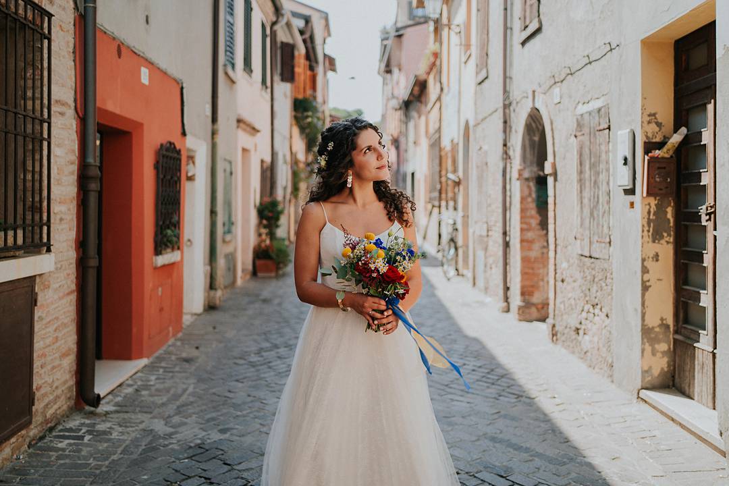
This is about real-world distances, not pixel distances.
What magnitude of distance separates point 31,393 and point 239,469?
1439 mm

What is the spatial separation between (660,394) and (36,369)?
14.8ft

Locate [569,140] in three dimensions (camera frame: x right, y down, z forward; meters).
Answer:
(2.21, -1.10, 8.00)

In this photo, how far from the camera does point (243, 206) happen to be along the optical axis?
1531 cm

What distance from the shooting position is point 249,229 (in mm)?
15516

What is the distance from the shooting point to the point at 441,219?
1881cm

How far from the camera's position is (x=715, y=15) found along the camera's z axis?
5070 mm

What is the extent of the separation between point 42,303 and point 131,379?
6.45ft

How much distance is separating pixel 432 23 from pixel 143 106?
1644cm

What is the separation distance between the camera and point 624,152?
6070 mm

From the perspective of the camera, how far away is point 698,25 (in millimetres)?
5375

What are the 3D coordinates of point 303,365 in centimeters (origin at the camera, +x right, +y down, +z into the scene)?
(-27, 54, 325)

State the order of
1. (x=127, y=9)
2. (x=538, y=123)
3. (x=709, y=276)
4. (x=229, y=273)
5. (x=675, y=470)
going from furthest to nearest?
(x=229, y=273) → (x=538, y=123) → (x=127, y=9) → (x=709, y=276) → (x=675, y=470)

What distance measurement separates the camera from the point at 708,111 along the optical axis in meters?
5.29

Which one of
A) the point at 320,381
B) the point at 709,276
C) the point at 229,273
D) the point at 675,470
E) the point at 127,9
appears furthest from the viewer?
the point at 229,273

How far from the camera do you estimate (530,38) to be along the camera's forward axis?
31.2ft

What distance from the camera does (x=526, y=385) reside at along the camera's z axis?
6609 mm

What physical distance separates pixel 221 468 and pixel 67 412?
168cm

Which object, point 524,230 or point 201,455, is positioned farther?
point 524,230

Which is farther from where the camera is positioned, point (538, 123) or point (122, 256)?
point (538, 123)

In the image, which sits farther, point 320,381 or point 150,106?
point 150,106

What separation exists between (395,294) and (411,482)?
79 cm

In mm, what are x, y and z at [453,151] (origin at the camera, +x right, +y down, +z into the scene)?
(2080, -2128, 17266)
